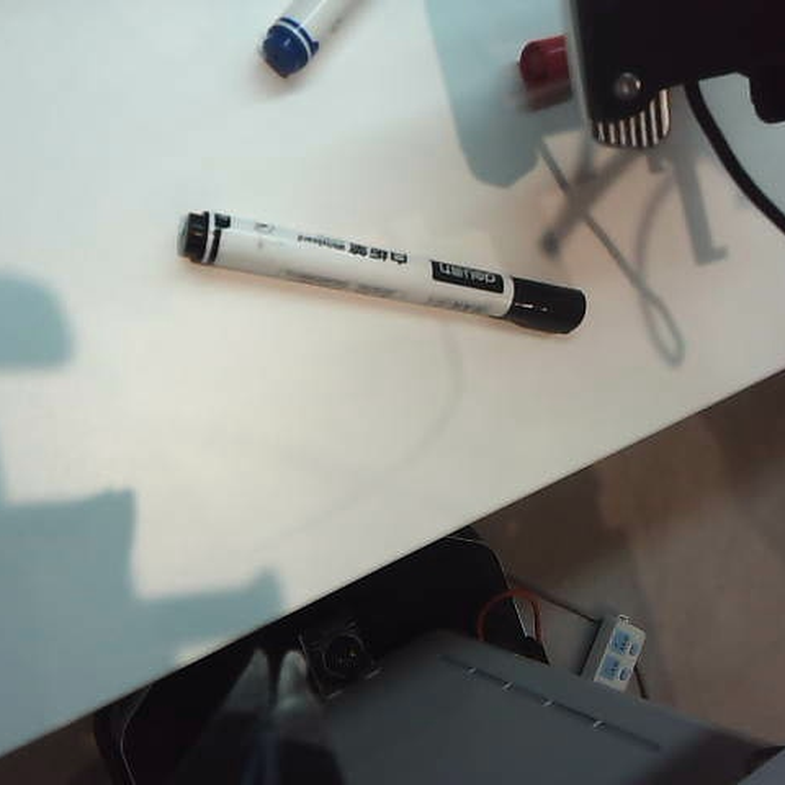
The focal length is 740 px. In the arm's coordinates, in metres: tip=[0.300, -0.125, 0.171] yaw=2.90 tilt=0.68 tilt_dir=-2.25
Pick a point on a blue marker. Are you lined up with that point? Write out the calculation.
Blue marker: pixel (305, 25)
Where the gripper would land if it went straight down: (162, 556)
Gap right in the picture ≈ 0.033 m
Gap up in the picture ≈ 0.167 m
Picture right, in the arm's axes = (cos(yaw), sin(yaw)) = (cos(2.90), sin(2.90)) = (-0.971, 0.239)
Picture up, in the arm's axes = (-sin(yaw), cos(yaw)) = (-0.239, -0.971)
Move = gap right × picture right + gap up × picture up = 0.033 × (-0.971, 0.239) + 0.167 × (-0.239, -0.971) = (-0.072, -0.154) m
Target = tip + move = (0.300, -0.125) + (-0.072, -0.154) = (0.228, -0.279) m
Length of the move = √((-0.072)² + (-0.154)²) = 0.170 m
Lined up (within 0.02 m)? 0.170 ≥ 0.02, so no
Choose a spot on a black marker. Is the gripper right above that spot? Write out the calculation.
Black marker: pixel (224, 241)
Where the gripper would land if it went straight down: (162, 556)
Gap right in the picture ≈ 0.011 m
Gap up in the picture ≈ 0.096 m
Picture right, in the arm's axes = (cos(yaw), sin(yaw)) = (cos(2.90), sin(2.90)) = (-0.971, 0.239)
Picture up, in the arm's axes = (-sin(yaw), cos(yaw)) = (-0.239, -0.971)
Move = gap right × picture right + gap up × picture up = 0.011 × (-0.971, 0.239) + 0.096 × (-0.239, -0.971) = (-0.034, -0.091) m
Target = tip + move = (0.300, -0.125) + (-0.034, -0.091) = (0.266, -0.216) m
Length of the move = √((-0.034)² + (-0.091)²) = 0.097 m
Lined up (within 0.02 m)? 0.097 ≥ 0.02, so no
